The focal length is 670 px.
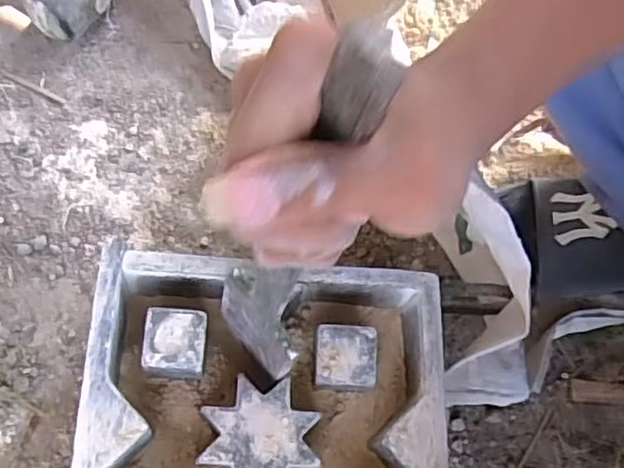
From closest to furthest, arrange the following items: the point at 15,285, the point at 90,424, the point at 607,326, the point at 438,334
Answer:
the point at 90,424 → the point at 438,334 → the point at 15,285 → the point at 607,326

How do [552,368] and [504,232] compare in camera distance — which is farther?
[552,368]

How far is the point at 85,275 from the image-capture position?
559 millimetres

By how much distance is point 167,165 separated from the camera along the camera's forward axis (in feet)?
1.998

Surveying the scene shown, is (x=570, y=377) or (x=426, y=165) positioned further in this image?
(x=570, y=377)

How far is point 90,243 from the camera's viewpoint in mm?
568

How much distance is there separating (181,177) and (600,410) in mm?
417

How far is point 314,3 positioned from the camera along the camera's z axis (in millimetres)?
677

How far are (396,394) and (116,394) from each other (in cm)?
19.6

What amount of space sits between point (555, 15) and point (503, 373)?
301mm

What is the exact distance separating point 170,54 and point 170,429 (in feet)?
1.233

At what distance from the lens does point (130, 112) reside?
0.622 meters

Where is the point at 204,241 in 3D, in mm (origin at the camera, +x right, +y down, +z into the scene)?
(-97, 7, 591)

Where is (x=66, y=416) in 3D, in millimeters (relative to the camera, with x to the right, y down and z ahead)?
(-196, 145, 516)

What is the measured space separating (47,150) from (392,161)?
1.561 feet

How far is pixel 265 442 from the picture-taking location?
404 mm

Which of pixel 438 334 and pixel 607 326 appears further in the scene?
pixel 607 326

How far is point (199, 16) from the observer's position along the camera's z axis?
0.657m

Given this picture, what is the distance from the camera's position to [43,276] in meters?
0.551

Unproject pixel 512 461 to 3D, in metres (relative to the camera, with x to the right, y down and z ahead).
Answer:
(0.166, 0.190, 0.563)

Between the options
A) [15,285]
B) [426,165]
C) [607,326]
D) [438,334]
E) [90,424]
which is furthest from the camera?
[607,326]

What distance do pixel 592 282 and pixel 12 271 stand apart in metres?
0.498

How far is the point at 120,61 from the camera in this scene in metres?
0.639
